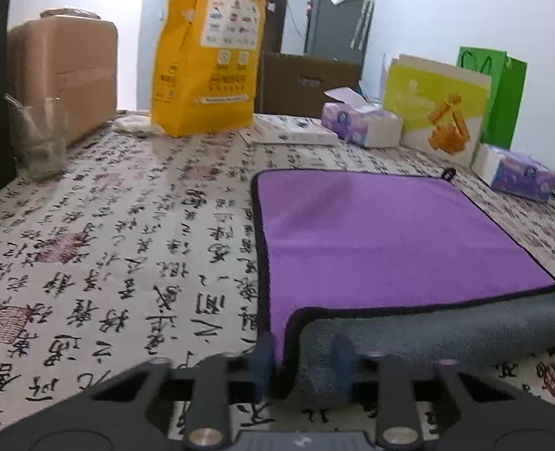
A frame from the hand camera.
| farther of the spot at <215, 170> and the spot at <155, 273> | the spot at <215, 170> |
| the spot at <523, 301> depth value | 8.0 in |
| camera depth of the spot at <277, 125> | 22.8 in |
